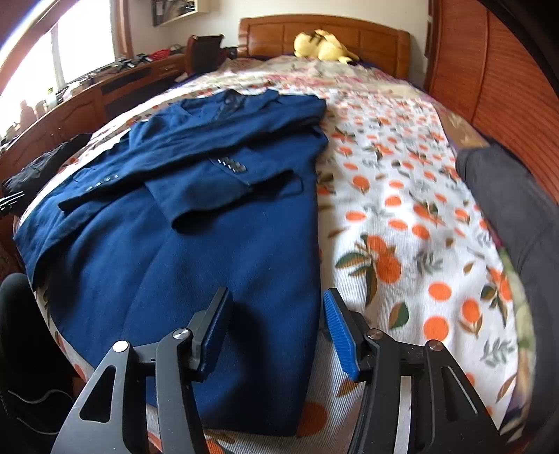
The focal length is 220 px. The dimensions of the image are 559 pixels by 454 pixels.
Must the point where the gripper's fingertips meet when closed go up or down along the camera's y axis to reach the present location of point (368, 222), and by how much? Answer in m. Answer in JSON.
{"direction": "up", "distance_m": 0.050}

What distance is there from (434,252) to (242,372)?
16.9 centimetres

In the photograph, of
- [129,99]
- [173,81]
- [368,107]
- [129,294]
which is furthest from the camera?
[173,81]

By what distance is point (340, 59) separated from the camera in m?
1.059

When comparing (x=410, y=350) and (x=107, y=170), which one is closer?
(x=410, y=350)

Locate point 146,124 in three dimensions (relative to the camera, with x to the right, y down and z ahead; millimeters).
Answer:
(-294, -245, 354)

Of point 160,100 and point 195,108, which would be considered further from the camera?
point 160,100

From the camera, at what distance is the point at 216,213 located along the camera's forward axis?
0.562 feet

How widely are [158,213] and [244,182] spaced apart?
8.4 cm

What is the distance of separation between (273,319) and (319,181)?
0.161 m

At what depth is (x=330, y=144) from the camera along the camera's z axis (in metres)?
0.289

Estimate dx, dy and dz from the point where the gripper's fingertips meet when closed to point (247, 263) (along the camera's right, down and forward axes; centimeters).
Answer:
(-2.2, -2.1, 0.3)

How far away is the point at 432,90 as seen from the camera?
88.9cm

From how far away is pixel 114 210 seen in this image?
0.168 metres

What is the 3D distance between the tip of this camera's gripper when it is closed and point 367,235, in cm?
8.5

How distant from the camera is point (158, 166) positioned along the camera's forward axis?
8.45 inches

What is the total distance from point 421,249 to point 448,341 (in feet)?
0.266

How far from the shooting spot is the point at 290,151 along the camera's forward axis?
25.8cm

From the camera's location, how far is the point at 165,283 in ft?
0.394

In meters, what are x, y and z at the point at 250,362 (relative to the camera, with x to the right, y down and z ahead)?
(-0.015, 0.060, 0.090)

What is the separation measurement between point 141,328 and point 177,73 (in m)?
2.018

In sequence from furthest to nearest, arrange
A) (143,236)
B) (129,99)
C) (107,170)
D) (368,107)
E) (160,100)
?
(129,99) > (160,100) > (368,107) > (107,170) > (143,236)

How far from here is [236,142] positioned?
255 mm

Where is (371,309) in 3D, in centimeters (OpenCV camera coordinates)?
(5.4, 4.4, 11.8)

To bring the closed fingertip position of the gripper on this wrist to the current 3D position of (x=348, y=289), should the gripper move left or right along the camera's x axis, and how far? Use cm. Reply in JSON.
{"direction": "right", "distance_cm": 4.0}

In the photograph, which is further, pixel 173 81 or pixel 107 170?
pixel 173 81

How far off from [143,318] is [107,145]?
53.7 cm
